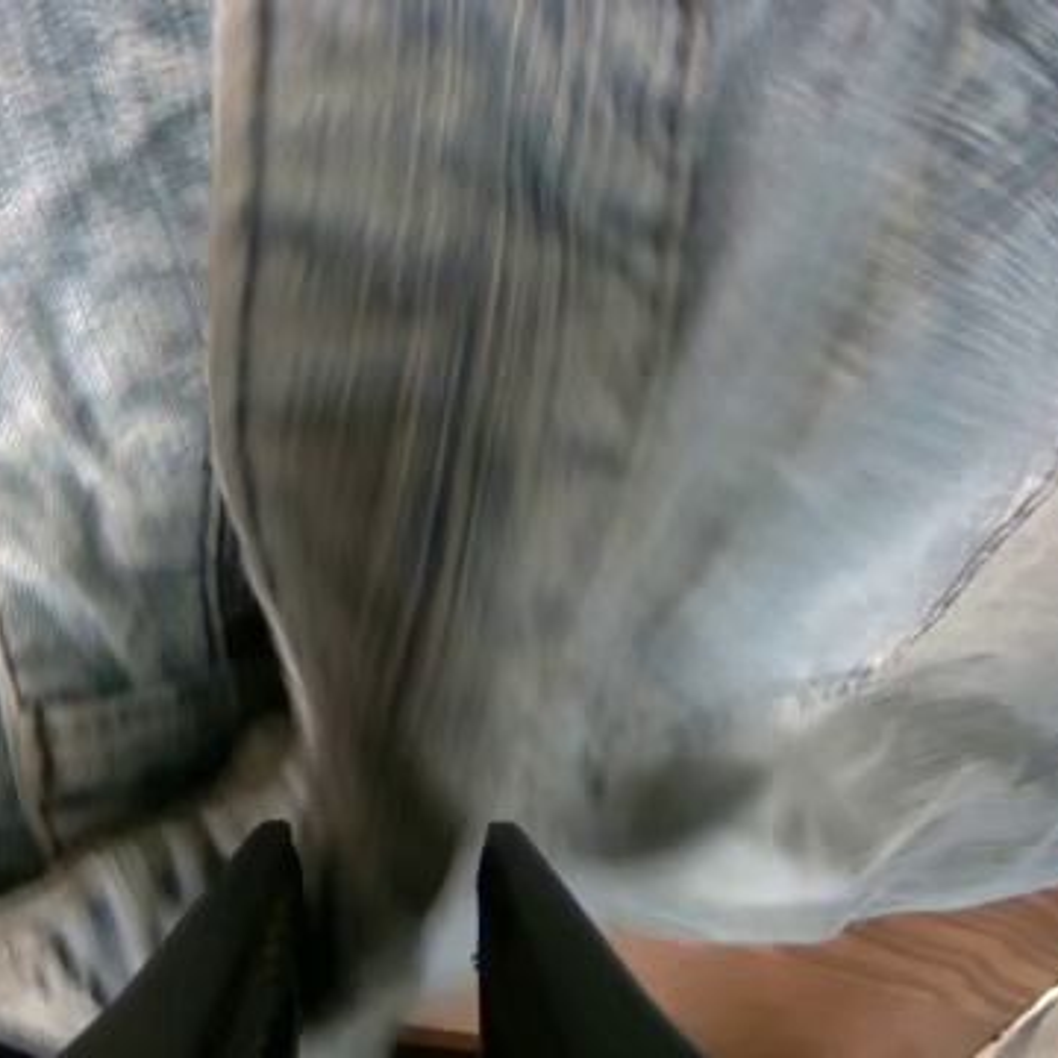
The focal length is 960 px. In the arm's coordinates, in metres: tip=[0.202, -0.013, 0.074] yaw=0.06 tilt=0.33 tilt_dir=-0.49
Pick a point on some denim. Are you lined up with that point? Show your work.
Denim: pixel (686, 362)
Going straight down, the gripper lands at: (258, 457)
Error right in the picture ≈ 0.083 m
Error up in the picture ≈ 0.003 m
Picture right, in the arm's axes = (cos(yaw), sin(yaw)) = (cos(0.06), sin(0.06)) = (0.998, 0.060)
Picture up, in the arm's axes = (-sin(yaw), cos(yaw)) = (-0.060, 0.998)
Move = error right × picture right + error up × picture up = 0.083 × (0.998, 0.060) + 0.003 × (-0.060, 0.998) = (0.083, 0.008) m
New position = tip + move = (0.202, -0.013) + (0.083, 0.008) = (0.285, -0.005) m
Length of the move = √(0.083² + 0.008²) = 0.083 m
Lined up (within 0.02 m)? 0.083 ≥ 0.02, so no
